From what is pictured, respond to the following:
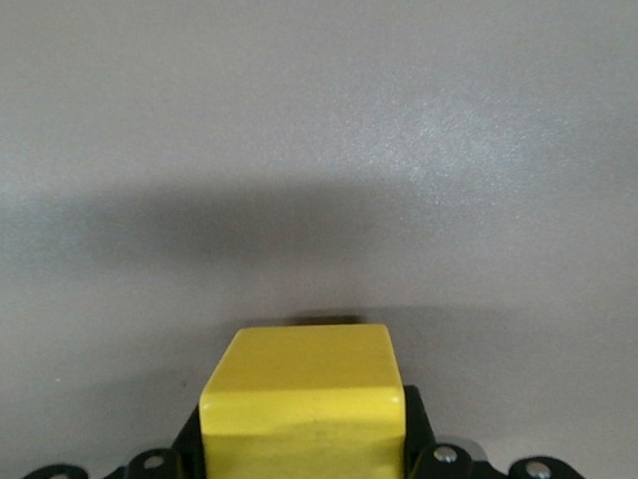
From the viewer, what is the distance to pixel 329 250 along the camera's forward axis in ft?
0.604

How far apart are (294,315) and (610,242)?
12.0cm

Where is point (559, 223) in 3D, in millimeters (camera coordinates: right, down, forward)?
(88, -6, 179)

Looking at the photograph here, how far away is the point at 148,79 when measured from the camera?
0.593 ft

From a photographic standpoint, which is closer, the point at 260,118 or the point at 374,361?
the point at 374,361

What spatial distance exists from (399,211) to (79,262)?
0.391 ft

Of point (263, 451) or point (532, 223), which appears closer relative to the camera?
point (263, 451)

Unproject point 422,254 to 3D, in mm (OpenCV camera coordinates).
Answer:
(38, 5, 183)

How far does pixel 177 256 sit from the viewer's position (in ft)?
0.613

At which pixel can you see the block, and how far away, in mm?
(302,426), 123 mm

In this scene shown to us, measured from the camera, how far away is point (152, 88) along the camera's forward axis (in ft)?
0.594

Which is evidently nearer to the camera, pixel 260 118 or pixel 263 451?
pixel 263 451

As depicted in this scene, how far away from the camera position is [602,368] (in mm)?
184

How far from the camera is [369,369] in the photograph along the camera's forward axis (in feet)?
0.436

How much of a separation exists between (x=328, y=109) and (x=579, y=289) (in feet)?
0.374

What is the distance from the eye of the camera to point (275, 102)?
0.180 metres

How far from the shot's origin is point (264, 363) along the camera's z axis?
0.458 ft

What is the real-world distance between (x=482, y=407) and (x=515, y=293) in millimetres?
45
